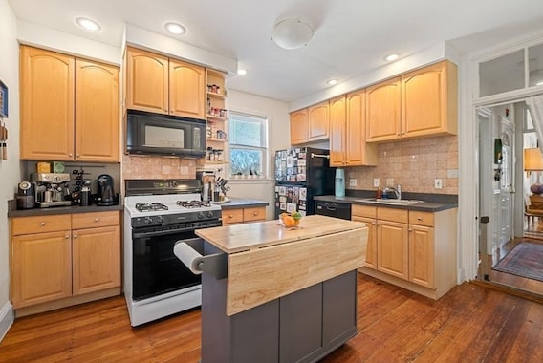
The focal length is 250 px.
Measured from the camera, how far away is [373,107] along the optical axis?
3.44 metres

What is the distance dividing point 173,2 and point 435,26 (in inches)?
93.2

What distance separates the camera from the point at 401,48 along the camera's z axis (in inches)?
111

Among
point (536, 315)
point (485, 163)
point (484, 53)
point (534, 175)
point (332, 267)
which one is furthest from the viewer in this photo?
point (534, 175)

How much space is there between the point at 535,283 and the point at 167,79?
462 cm

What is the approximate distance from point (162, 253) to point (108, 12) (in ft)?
7.08

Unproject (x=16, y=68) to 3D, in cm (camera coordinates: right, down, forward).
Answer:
(-235, -105, 224)

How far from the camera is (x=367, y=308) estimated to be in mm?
2518

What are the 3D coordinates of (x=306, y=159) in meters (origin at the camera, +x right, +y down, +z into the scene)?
(0.52, -0.34, 3.85)

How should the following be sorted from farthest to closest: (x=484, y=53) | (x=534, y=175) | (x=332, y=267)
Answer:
1. (x=534, y=175)
2. (x=484, y=53)
3. (x=332, y=267)

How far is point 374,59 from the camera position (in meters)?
3.09

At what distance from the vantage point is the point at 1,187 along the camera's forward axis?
77.2 inches

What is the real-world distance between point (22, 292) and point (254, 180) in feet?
9.84

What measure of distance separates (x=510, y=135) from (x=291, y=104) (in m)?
3.75

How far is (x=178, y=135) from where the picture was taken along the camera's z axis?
2719mm

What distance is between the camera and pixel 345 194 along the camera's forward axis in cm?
416

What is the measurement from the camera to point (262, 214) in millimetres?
3147

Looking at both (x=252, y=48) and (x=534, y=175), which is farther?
(x=534, y=175)

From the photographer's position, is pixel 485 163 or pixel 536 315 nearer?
pixel 536 315

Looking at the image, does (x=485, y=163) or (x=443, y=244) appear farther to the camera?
(x=485, y=163)

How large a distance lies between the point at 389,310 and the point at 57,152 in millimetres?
3594

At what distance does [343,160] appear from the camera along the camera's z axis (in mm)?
3835

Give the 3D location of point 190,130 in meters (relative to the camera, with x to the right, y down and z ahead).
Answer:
(-0.91, -0.57, 2.80)
